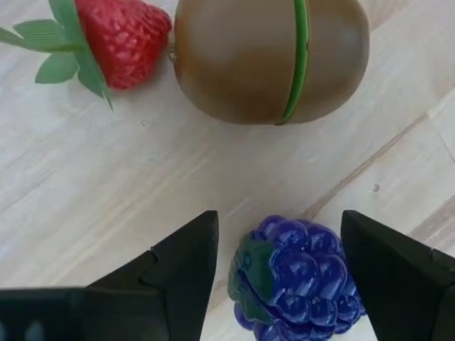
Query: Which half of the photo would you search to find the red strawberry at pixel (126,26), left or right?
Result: left
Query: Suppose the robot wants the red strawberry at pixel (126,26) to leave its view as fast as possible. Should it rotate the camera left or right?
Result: right
